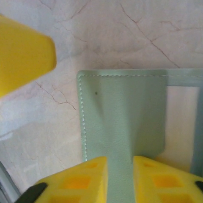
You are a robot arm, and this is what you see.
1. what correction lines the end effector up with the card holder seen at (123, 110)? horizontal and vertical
Right by 0.2 cm / up by 2.4 cm.
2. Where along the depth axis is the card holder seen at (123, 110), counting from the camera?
9.9 cm.
